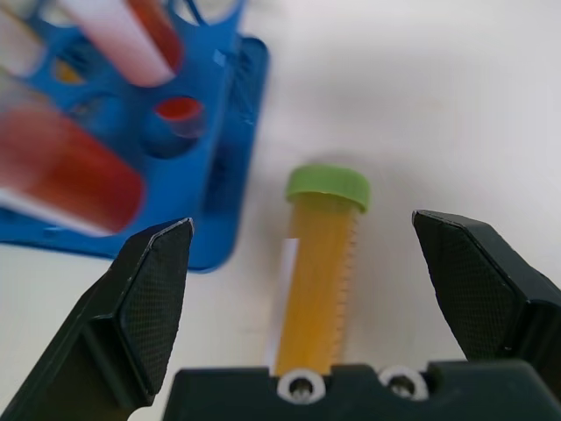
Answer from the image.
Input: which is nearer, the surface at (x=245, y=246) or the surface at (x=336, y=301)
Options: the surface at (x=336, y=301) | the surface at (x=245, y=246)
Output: the surface at (x=336, y=301)
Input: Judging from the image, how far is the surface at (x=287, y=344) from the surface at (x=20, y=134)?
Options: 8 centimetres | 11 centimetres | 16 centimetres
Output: 11 centimetres
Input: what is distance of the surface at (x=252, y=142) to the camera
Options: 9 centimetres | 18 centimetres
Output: 18 centimetres
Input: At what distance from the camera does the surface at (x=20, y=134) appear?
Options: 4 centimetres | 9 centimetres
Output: 9 centimetres
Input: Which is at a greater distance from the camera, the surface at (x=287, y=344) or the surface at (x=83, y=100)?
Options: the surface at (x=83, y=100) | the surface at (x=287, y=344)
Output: the surface at (x=83, y=100)
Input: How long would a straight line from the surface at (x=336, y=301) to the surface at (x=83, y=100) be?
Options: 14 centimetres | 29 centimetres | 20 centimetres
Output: 14 centimetres
